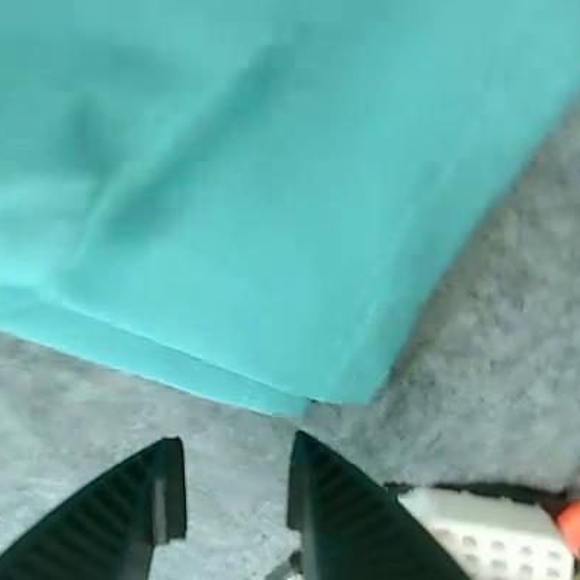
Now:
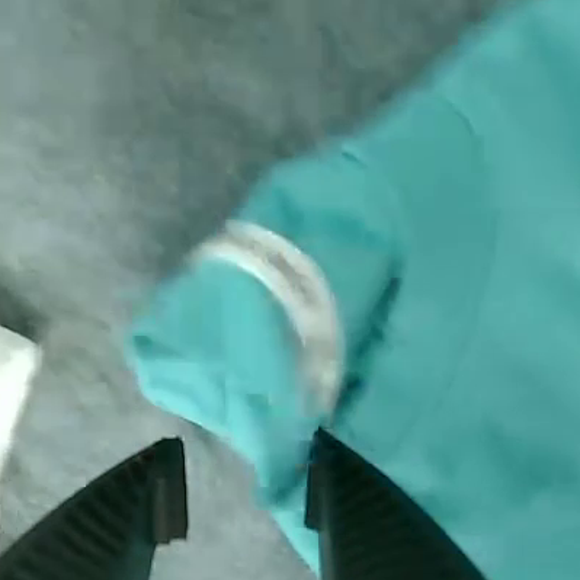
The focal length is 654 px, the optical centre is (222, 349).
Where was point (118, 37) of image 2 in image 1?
out of view
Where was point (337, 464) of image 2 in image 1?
on the gripper
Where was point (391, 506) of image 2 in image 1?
on the gripper
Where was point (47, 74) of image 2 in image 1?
out of view
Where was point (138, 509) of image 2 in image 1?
on the gripper
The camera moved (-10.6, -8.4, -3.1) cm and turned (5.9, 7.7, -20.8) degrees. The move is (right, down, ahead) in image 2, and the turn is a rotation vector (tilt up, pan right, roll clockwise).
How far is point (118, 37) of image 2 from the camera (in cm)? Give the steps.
Match in image 1: out of view, so can't triangulate
Estimated depth ~ 13.2 cm
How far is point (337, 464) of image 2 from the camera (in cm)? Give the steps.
Match in image 1: it moves with the camera, so can't triangulate
Estimated depth ~ 12.3 cm
